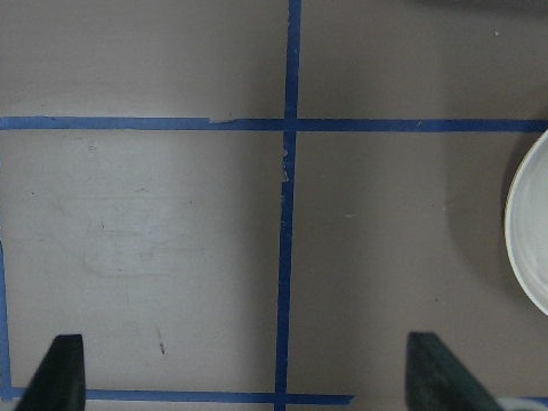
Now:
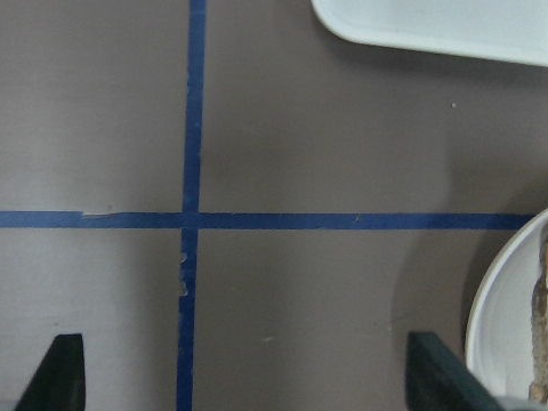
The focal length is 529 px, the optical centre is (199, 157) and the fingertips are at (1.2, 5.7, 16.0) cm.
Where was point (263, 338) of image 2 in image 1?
[346, 215]
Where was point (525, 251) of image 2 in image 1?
out of view
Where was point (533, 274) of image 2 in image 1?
out of view
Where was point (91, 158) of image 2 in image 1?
[216, 77]
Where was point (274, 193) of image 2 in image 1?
[355, 104]
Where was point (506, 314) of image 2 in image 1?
[537, 198]
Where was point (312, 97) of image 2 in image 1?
[385, 29]
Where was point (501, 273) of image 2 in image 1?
[530, 167]
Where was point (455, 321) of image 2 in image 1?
[496, 204]
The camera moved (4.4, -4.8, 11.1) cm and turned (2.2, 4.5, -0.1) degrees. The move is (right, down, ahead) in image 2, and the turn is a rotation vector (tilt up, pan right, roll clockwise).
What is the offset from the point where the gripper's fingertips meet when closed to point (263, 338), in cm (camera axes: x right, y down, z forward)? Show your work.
In image 1: (346, 215)
Lens distortion: small
With the camera's turn undone = (346, 215) rotated by (-2.2, -4.5, 0.1) degrees = (303, 235)
Disparity in y = 235 - 338 = -103 px
Pixels from centre = 235 - 157 = 78 px
Depth = (focal length * move down - pixels from centre * move ahead) / disparity = (529 * (-4.8) - 78 * 11.1) / (-103) = (-2539.2 - 865.8) / (-103) = -3405 / (-103) = 33.1 cm
Right of the camera = (x - centre x) * depth / focal length = (263 - 199) * 33.1 / 529 = 4.0 cm
Down from the camera = (y - centre y) * depth / focal length = (338 - 157) * 33.1 / 529 = 11.3 cm
From the fingertips = (right, down, depth) - fingertips = (4.0, 11.3, 33.1) - (1.2, 5.7, 16.0) = (2.8, 5.6, 17.1) cm
Between the fingers? no
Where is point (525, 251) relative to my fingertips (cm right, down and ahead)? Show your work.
In image 1: out of view, so can't triangulate
Depth by eye ≈ 31.5 cm
Right of the camera = (x - centre x) * depth / focal length = (525 - 199) * 31.5 / 529 = 19.4 cm
Down from the camera = (y - centre y) * depth / focal length = (251 - 157) * 31.5 / 529 = 5.6 cm
From the fingertips = (right, down, depth) - fingertips = (19.4, 5.6, 31.5) - (1.2, 5.7, 16.0) = (18.2, -0.1, 15.5) cm
Between the fingers? no
